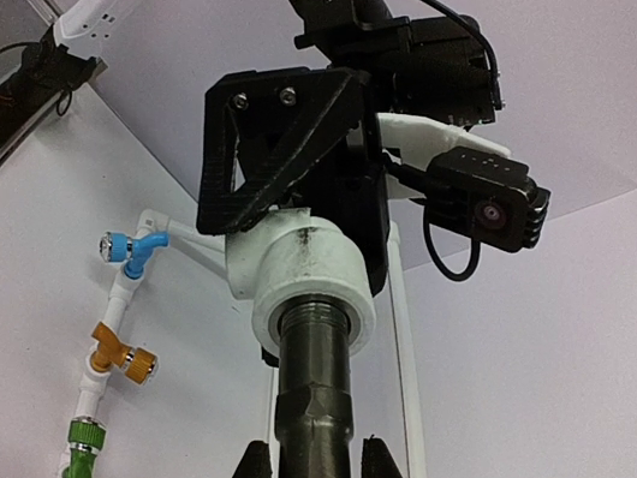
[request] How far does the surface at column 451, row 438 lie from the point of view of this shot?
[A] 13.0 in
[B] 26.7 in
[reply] B
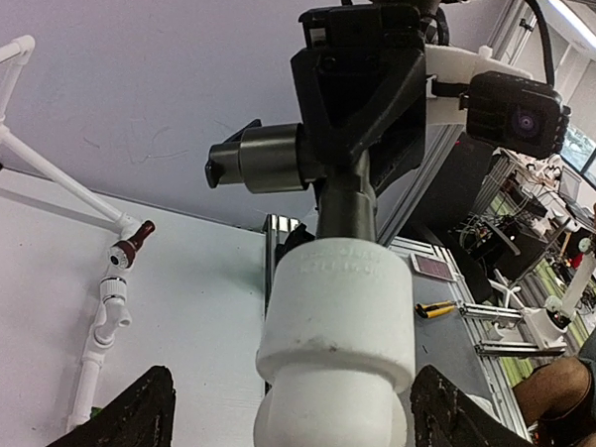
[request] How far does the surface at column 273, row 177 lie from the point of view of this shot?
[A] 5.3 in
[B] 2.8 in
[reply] A
